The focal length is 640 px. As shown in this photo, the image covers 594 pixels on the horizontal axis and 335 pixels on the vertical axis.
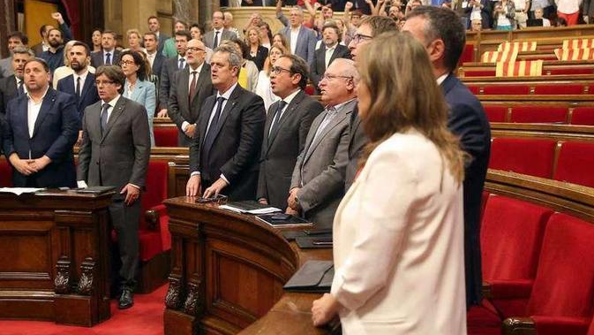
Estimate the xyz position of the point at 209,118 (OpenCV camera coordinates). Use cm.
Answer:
(-44, -25, 321)

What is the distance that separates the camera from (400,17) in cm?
829

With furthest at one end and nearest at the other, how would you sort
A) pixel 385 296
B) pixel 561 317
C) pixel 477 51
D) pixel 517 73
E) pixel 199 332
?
1. pixel 477 51
2. pixel 517 73
3. pixel 199 332
4. pixel 561 317
5. pixel 385 296

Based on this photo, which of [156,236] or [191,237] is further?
[156,236]

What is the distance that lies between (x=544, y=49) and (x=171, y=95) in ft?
18.7

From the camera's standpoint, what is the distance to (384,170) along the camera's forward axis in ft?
3.49

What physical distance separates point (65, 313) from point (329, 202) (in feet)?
5.22

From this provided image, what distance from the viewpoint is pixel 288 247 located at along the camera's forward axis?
1931 millimetres

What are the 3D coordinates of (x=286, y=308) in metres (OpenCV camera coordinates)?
(-0.02, 0.30, 1.37)

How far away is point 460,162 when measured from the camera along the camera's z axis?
110 centimetres

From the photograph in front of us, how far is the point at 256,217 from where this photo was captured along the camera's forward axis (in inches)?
91.9

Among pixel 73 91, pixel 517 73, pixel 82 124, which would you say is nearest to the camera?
pixel 82 124

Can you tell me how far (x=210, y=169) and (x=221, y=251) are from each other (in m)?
0.62

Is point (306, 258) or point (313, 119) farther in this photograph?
point (313, 119)

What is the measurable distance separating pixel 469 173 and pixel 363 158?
13.2 inches

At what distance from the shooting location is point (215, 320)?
2.76 metres

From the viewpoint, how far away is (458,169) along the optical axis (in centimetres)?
109

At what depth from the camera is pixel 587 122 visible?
387 cm

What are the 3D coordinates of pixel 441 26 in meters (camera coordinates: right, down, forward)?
(0.34, -0.33, 1.48)

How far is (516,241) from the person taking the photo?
2073mm

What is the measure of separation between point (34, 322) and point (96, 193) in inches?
28.9

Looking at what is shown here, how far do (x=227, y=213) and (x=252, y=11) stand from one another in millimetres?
8414

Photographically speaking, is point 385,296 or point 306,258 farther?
point 306,258
